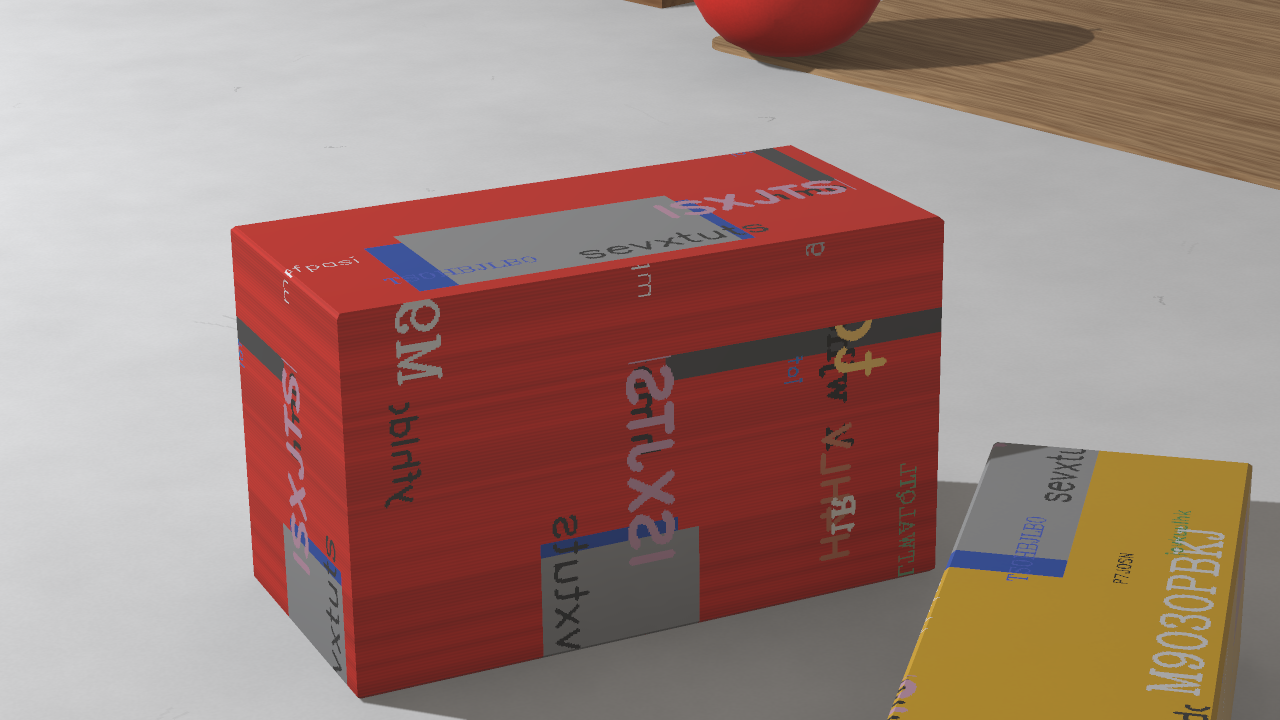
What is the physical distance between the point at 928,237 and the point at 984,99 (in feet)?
1.246

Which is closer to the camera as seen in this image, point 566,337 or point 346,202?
point 566,337

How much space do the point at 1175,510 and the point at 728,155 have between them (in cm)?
13.5

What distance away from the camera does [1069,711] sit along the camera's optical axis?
39.9 centimetres

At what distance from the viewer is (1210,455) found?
59.7 centimetres

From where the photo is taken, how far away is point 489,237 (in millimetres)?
507

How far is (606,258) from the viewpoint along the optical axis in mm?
494

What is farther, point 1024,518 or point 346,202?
point 346,202

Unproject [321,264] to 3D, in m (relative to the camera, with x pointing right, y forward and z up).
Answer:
(-0.058, 0.493, 0.017)

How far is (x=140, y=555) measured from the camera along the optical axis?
1.817 feet

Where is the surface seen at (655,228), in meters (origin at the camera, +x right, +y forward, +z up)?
(0.003, 0.511, 0.025)

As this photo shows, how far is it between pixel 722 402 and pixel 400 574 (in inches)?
2.72

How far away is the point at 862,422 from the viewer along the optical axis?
20.54 inches

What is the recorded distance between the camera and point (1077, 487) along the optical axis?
47.9 centimetres

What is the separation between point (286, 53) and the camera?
0.970 metres

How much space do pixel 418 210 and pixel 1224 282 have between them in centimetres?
27.2

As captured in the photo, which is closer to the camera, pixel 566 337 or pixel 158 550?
pixel 566 337

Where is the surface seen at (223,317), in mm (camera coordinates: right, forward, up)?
(-108, 695, 11)

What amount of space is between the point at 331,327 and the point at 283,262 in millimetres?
30

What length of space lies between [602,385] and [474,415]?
0.025 m

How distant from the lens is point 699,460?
0.508m

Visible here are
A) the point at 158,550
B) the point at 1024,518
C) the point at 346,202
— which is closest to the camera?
the point at 1024,518

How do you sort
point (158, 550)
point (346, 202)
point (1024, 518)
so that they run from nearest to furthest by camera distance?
point (1024, 518) → point (158, 550) → point (346, 202)
